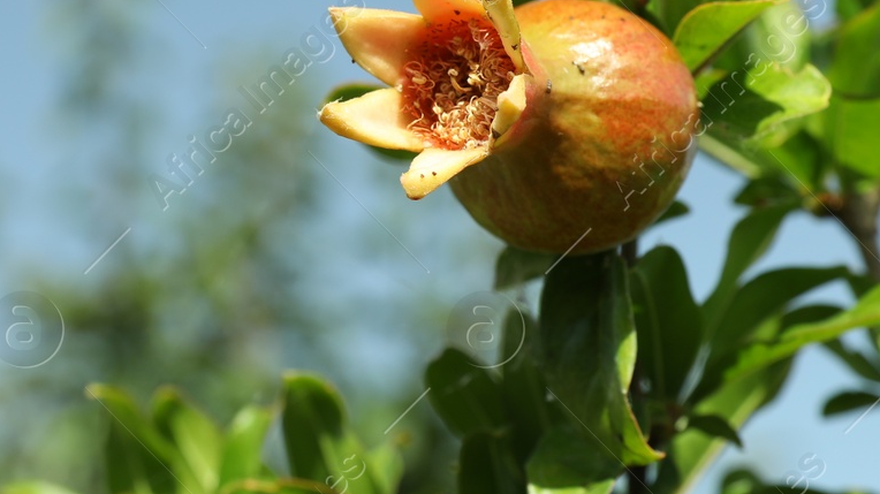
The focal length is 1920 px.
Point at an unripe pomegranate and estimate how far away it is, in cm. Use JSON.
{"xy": [523, 111], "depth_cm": 25.2}
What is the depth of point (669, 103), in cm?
26.4
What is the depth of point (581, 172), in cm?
25.7
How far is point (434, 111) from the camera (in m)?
0.27
